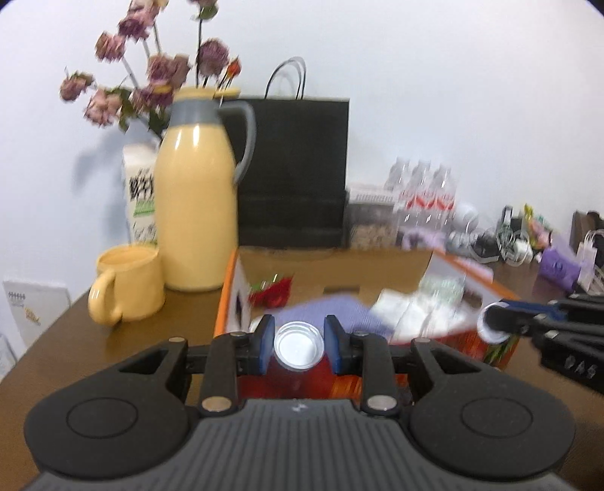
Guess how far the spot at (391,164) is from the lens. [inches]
25.8 inches
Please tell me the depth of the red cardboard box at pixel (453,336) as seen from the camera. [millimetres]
212 millimetres
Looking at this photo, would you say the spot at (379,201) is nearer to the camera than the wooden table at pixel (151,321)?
no
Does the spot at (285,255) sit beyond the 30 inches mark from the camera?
no
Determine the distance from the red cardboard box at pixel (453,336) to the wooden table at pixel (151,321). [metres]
0.351 metres
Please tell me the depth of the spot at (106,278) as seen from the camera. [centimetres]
28.3 centimetres
